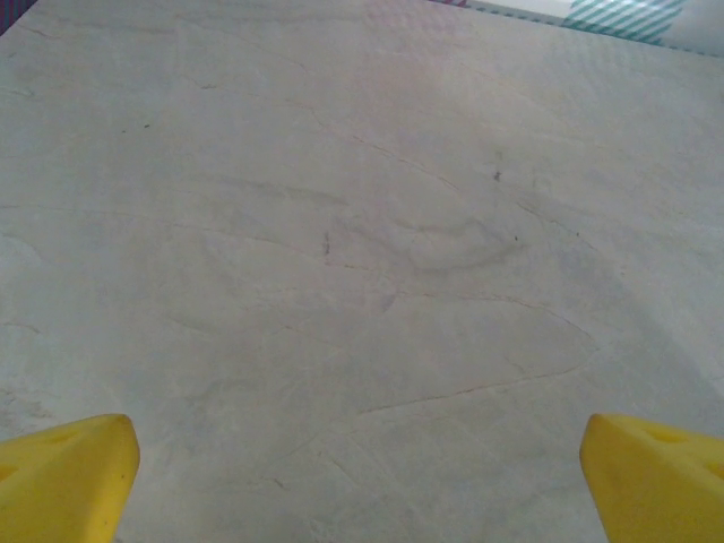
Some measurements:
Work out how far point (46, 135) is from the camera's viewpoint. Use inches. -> roughly 9.3 inches
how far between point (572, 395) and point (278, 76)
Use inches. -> roughly 9.8 inches
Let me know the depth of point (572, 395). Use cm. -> roughly 19.3 centimetres
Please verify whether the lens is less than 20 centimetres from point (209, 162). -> no
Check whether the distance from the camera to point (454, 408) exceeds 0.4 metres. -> no
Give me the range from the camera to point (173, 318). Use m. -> roughly 0.190 metres
